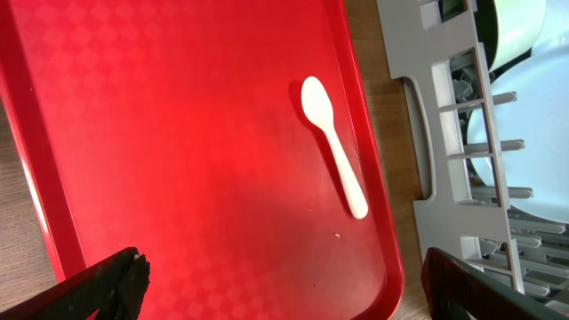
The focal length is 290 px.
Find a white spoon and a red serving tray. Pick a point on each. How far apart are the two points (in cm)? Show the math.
White spoon: at (316, 105), depth ≈ 29.5 cm
Red serving tray: at (176, 155), depth ≈ 24.7 cm
Offset in the image plane ≈ 13.6 cm
Depth offset = 29.5 − 24.7 = 4.8 cm
Straight-line distance = √(offset in the image plane² + depth offset²) = √(13.6² + 4.8²) = 14.4 cm
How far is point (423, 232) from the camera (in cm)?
35.0
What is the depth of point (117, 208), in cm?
22.8
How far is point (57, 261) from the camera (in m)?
0.197
